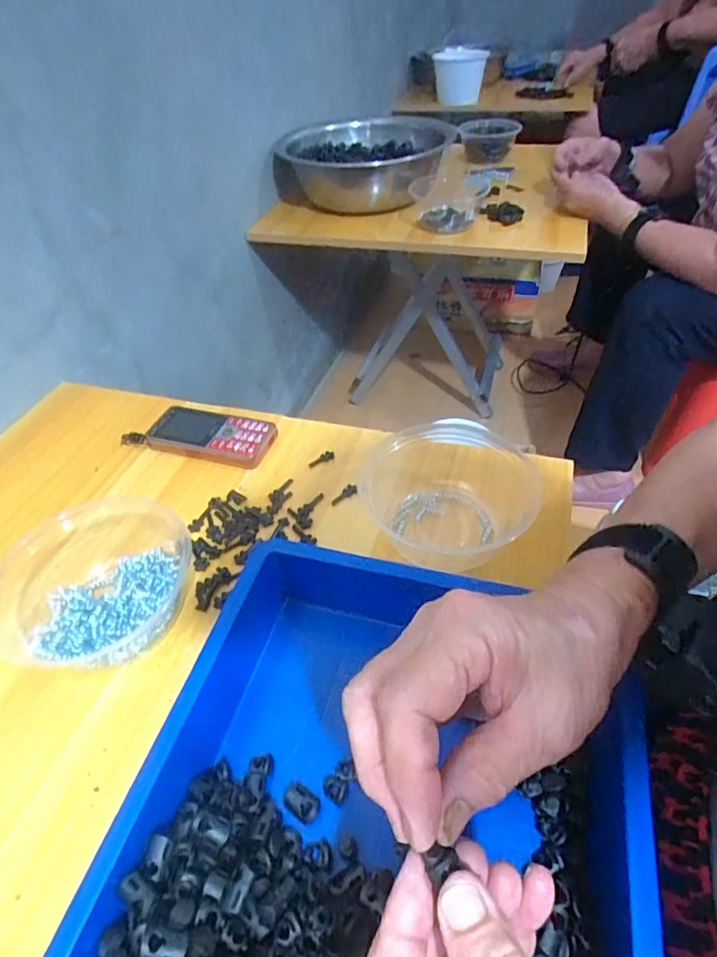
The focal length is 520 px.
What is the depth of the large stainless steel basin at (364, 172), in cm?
103.8
